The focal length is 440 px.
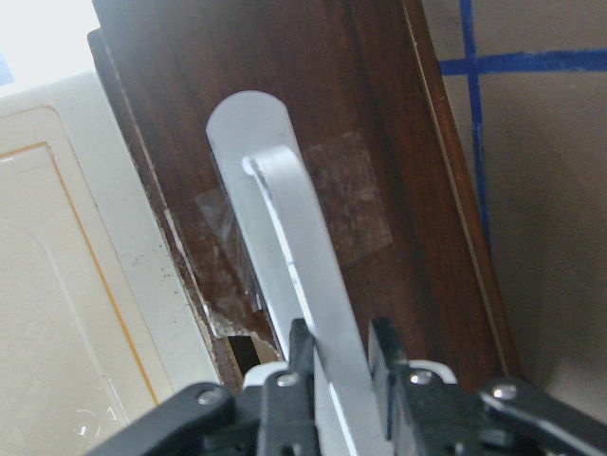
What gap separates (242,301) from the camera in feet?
0.79

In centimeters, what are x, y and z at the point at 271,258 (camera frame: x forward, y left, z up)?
(16.0, 1.4, -1.2)

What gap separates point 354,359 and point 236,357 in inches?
5.58

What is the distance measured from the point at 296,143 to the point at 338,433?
0.343 feet

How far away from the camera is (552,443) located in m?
0.09

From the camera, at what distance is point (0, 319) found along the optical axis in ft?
0.80

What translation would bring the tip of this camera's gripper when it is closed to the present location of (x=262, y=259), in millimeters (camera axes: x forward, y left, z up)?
(2, 29, 27)

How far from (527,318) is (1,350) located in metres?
0.33

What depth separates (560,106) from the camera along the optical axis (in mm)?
221

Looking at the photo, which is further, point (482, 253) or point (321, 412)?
point (482, 253)

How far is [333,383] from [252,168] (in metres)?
0.08

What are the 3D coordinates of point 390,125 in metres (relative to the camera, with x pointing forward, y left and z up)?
(0.290, -0.052, 0.066)

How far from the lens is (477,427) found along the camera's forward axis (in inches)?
3.46

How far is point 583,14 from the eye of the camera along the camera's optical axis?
192 millimetres

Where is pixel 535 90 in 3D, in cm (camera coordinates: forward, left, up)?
(23.2, -11.7, 7.1)

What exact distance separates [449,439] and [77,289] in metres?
0.23

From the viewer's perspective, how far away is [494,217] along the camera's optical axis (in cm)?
30.0

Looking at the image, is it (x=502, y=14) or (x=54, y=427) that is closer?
(x=502, y=14)

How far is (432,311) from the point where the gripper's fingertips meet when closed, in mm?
168

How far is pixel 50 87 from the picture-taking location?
24.2 centimetres

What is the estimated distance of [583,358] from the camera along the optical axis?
10.71 inches

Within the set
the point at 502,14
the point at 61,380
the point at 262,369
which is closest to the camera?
the point at 262,369

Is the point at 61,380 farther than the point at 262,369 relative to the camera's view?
Yes

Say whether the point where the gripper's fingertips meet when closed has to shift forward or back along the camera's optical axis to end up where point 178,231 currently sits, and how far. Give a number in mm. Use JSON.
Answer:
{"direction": "forward", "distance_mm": 84}

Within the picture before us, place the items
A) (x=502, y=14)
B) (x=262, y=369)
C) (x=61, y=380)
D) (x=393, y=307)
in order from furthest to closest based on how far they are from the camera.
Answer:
1. (x=393, y=307)
2. (x=61, y=380)
3. (x=502, y=14)
4. (x=262, y=369)

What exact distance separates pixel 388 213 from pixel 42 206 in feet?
0.67

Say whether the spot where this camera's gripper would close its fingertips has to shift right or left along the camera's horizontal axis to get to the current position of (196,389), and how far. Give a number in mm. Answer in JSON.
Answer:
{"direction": "left", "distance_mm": 38}
